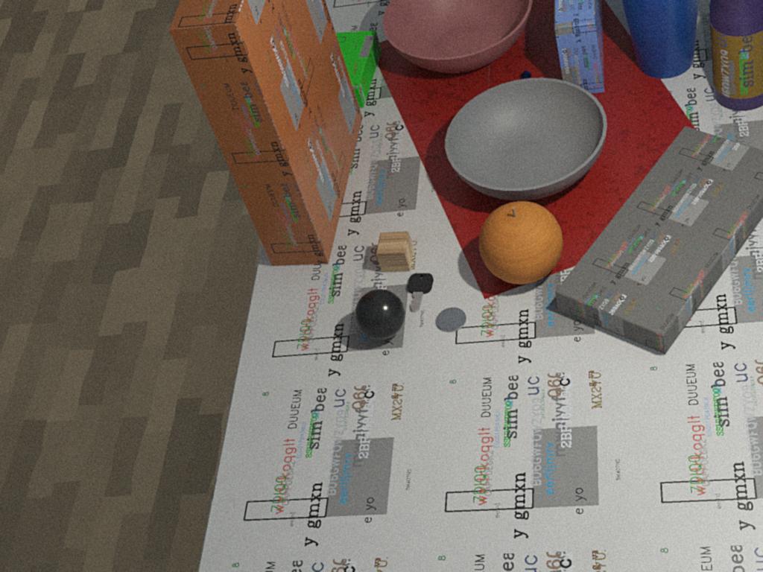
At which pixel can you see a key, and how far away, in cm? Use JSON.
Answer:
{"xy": [419, 287], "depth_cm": 113.6}

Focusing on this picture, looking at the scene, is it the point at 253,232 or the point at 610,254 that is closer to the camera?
the point at 610,254

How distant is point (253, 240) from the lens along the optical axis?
251.7 centimetres

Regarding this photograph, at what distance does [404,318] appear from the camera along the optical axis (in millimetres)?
1101

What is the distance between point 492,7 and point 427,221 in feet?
0.944

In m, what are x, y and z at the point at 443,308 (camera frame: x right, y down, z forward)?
(0.053, 0.019, 1.119)

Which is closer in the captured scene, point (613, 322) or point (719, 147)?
point (613, 322)

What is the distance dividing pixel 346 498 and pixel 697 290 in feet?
1.059

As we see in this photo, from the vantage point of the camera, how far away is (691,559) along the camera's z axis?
0.918m

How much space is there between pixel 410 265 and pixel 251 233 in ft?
4.610

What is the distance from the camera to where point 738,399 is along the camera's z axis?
3.260 ft

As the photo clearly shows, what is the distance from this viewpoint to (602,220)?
1.143m

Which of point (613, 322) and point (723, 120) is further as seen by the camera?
point (723, 120)

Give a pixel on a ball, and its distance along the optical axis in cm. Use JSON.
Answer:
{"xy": [379, 314], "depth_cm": 108.1}

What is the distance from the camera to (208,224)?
2.575 m

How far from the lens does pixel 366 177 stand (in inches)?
49.10

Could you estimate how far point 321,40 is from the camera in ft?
3.881

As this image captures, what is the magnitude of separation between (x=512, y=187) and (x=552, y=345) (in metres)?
0.185

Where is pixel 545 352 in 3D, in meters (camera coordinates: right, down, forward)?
(0.134, 0.054, 1.064)
